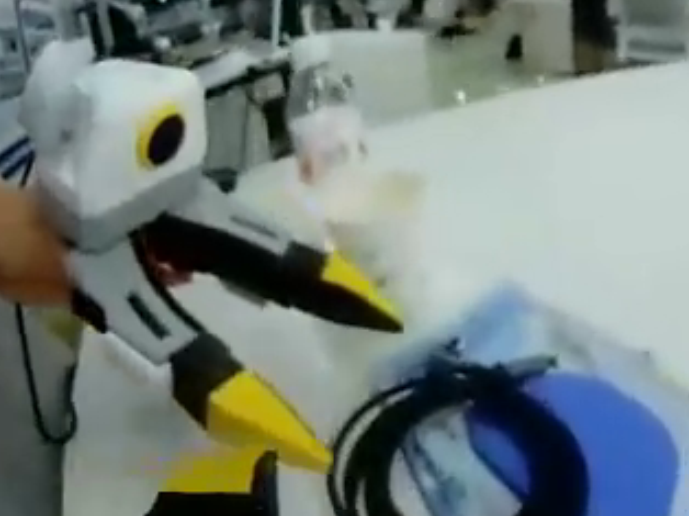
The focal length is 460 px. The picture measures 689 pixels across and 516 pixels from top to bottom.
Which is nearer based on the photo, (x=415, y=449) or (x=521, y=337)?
(x=415, y=449)

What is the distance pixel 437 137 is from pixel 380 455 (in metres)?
0.493

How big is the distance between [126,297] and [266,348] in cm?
15.4

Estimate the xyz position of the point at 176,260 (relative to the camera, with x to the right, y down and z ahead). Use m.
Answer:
(-0.090, 0.001, 0.237)

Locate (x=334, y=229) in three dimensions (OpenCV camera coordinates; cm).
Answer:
(-0.6, -1.7, 27.8)

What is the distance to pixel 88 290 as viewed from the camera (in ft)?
0.557

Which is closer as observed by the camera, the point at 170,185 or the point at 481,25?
the point at 170,185

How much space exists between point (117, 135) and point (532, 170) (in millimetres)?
410

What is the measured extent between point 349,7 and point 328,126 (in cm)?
494.0

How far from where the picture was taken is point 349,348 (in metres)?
0.296

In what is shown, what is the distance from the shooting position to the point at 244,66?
681 mm

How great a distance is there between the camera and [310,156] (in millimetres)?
360

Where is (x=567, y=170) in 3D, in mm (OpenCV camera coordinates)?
(228, -94, 439)

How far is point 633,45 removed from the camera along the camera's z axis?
2.180 metres

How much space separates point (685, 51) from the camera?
1994 millimetres

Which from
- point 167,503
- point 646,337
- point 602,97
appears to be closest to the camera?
point 167,503

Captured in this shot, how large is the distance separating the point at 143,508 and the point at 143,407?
0.275 feet

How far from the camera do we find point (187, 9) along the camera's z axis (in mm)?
3902

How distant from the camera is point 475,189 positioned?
17.50 inches

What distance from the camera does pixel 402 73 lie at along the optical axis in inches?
78.30

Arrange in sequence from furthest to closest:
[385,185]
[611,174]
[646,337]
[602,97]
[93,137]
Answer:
1. [602,97]
2. [611,174]
3. [385,185]
4. [646,337]
5. [93,137]

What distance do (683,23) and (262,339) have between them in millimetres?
2901

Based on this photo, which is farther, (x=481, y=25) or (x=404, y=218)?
(x=481, y=25)
